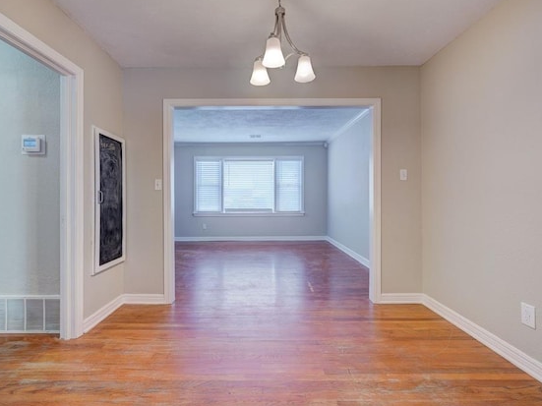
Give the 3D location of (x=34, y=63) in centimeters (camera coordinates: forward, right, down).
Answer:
(248, -189, -112)

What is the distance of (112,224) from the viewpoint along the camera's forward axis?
9.68 ft

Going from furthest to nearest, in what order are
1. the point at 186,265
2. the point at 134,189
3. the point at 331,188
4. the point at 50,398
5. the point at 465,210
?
the point at 331,188 > the point at 186,265 > the point at 134,189 > the point at 465,210 > the point at 50,398

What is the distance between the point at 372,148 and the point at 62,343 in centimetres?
324

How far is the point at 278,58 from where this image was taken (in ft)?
6.55

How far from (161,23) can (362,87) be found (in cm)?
200

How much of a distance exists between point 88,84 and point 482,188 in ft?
10.6

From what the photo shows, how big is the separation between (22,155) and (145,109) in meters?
1.19

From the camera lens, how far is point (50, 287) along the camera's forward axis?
8.17 feet

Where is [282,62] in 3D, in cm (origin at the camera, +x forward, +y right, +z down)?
(204, 7, -90)

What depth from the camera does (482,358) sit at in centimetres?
222

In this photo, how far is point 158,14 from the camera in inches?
90.9

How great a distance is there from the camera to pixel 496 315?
234 cm

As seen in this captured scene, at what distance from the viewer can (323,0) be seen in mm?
2195

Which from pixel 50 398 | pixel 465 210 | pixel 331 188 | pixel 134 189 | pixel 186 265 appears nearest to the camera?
pixel 50 398

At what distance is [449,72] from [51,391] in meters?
3.75

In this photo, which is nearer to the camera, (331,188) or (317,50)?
(317,50)

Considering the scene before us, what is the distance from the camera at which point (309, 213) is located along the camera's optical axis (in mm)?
8225

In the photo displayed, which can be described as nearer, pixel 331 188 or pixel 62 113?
pixel 62 113

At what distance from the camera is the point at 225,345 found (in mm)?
2346

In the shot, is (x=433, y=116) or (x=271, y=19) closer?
(x=271, y=19)

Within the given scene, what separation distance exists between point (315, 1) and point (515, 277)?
2.29m

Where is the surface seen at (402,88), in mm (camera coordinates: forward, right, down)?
(3330, 1352, -1175)
